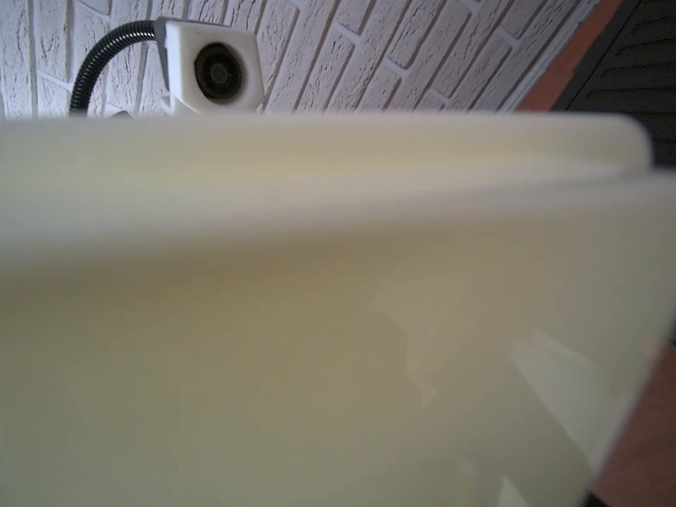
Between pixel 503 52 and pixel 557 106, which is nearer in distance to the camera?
pixel 557 106

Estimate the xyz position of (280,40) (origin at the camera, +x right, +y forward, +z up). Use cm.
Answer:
(-9.3, 47.0, 32.7)

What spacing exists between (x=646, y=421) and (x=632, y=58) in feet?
0.835

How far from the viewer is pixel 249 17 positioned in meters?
0.452

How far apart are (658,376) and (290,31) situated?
583 mm

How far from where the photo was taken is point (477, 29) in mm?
469

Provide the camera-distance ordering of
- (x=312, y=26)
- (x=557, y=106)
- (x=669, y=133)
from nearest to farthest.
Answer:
(x=669, y=133)
(x=557, y=106)
(x=312, y=26)

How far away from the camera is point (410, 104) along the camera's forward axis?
54.0cm

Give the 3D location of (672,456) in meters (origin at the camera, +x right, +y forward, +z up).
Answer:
(0.218, 0.177, -0.123)

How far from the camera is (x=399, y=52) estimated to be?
48.7 cm

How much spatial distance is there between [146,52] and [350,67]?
1.073 feet

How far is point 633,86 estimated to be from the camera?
0.207m

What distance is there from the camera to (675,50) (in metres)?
0.189

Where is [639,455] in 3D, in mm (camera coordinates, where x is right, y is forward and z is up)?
(210, 191, -131)

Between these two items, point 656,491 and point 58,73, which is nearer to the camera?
point 656,491

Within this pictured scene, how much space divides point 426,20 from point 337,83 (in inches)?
6.71

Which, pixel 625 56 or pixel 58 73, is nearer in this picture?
pixel 625 56

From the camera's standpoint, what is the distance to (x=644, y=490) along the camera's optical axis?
0.605ft

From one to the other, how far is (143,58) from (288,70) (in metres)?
0.229

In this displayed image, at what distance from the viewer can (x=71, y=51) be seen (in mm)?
474

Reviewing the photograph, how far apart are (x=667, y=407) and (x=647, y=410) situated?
11mm

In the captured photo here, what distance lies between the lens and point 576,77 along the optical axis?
0.835 feet

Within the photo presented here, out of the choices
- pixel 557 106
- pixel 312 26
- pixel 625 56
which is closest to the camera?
pixel 625 56
